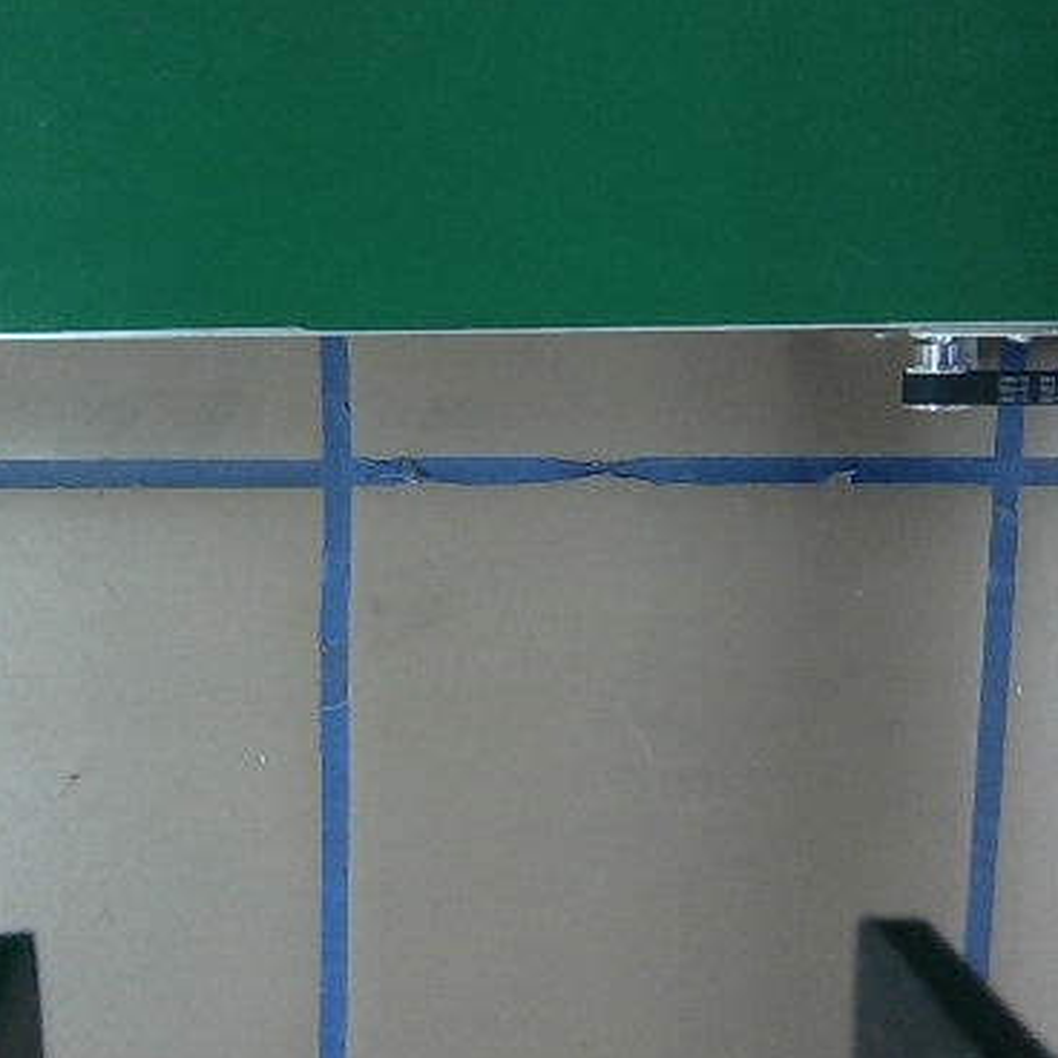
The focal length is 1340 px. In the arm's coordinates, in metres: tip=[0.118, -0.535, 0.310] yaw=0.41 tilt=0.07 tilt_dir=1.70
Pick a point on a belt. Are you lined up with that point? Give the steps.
Belt: pixel (334, 70)
Where the gripper would land: (360, 594)
Error right in the picture: about -0.007 m
Error up in the picture: about 0.163 m
Picture right, in the arm's axes = (cos(yaw), sin(yaw)) = (cos(0.41), sin(0.41)) = (0.917, 0.399)
Picture up, in the arm's axes = (-sin(yaw), cos(yaw)) = (-0.399, 0.917)
Move = error right * picture right + error up * picture up = -0.007 * (0.917, 0.399) + 0.163 * (-0.399, 0.917) = (-0.071, 0.147) m
New position = tip + move = (0.118, -0.535) + (-0.071, 0.147) = (0.047, -0.388) m
Length of the move = sqrt((-0.071)^2 + 0.147^2) = 0.163 m
Lined up (within 0.02 m)? 0.163 >= 0.02, so no
